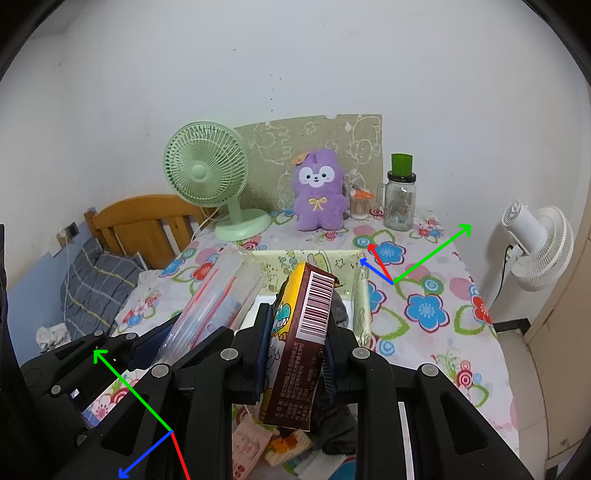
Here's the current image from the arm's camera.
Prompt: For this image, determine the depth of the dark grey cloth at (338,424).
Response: Roughly 175 millimeters from the viewpoint.

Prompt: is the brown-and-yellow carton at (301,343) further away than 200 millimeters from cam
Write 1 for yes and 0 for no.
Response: 0

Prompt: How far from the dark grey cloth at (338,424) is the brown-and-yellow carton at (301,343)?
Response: Just about 168 millimeters.

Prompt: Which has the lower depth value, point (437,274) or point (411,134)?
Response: Going with point (437,274).

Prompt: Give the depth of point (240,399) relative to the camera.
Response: The depth is 64 millimeters.

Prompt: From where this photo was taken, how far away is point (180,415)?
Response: I'd estimate 58 millimeters.

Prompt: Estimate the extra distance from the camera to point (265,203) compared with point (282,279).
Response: It's 362 millimeters farther away.

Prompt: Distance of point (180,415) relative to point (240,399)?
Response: Around 24 millimeters, point to point.

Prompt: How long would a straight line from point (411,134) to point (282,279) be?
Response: About 526 millimeters, straight-line.

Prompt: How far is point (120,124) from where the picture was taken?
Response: Somewhere near 611 millimeters.

